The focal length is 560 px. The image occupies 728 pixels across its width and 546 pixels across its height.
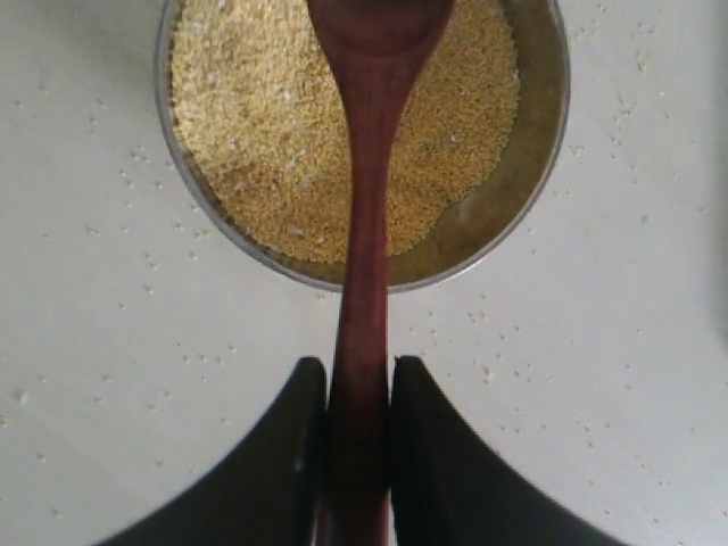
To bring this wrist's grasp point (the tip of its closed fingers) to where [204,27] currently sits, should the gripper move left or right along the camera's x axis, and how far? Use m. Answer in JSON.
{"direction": "left", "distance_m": 0.049}

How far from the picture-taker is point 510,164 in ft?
0.695

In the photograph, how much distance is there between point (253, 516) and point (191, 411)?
196mm

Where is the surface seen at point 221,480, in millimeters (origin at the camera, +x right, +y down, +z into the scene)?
(-18, 30, 72)

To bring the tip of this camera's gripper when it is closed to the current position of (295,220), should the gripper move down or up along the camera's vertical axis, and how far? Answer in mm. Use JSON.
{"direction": "up", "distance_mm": 43}

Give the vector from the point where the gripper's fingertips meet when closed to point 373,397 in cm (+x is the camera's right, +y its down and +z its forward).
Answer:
(0.3, -0.6, -2.0)

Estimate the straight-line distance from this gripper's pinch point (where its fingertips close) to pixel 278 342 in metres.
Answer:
0.136

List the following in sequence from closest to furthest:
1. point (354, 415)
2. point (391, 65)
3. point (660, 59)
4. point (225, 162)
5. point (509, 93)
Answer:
point (354, 415) → point (391, 65) → point (225, 162) → point (509, 93) → point (660, 59)

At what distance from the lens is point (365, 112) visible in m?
0.127

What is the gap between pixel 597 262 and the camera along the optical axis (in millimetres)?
285

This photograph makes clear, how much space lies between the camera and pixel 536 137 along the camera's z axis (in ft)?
0.677

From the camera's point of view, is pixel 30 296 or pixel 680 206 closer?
pixel 30 296

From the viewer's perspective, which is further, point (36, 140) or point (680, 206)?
point (680, 206)

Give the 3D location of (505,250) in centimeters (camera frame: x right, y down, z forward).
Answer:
(7.0, 0.0, 27.2)

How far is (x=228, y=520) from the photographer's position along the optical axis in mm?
63

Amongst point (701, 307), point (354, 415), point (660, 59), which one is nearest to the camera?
point (354, 415)

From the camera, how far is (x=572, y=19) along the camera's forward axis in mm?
267

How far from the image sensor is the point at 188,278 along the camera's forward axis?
0.239 meters

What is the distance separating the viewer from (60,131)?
222 millimetres

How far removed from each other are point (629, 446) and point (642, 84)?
0.187 meters

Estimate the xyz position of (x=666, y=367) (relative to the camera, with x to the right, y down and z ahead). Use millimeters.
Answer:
(161, 63, 300)

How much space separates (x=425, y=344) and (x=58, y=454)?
0.540ft

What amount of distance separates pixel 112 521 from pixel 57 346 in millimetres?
80

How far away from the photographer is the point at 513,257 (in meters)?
0.274

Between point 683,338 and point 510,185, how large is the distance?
16.4cm

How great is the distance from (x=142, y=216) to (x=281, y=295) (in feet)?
0.218

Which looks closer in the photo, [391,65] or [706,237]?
[391,65]
